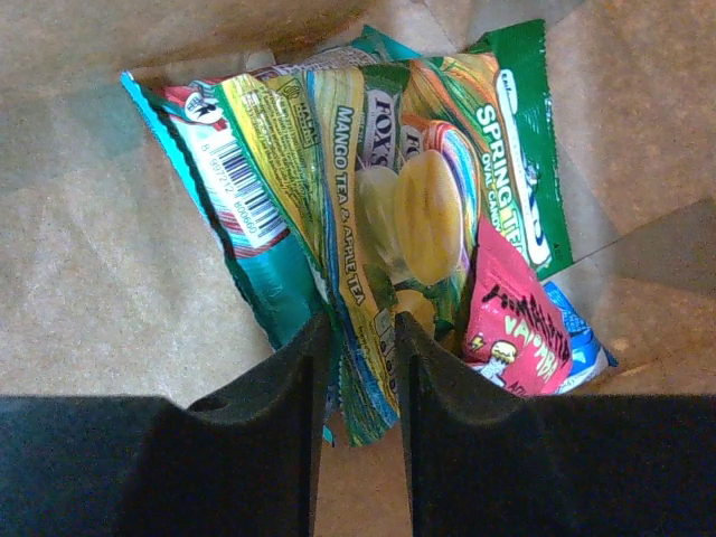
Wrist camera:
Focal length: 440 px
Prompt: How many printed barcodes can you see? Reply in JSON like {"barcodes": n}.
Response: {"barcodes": 1}

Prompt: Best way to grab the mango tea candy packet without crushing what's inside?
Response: Pinch it gently by the edge

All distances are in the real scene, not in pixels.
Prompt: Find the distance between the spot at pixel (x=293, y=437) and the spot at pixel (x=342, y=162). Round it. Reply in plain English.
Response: The estimated distance from the spot at pixel (x=342, y=162) to the spot at pixel (x=293, y=437) is 10 cm.

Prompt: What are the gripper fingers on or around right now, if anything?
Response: Bottom of the mango tea packet

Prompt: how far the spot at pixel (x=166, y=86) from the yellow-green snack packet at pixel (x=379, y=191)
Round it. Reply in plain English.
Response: The yellow-green snack packet at pixel (x=379, y=191) lies at a distance from the spot at pixel (x=166, y=86) of about 8 cm.

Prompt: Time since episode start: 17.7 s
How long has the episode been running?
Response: The episode has been running for 17.7 s.

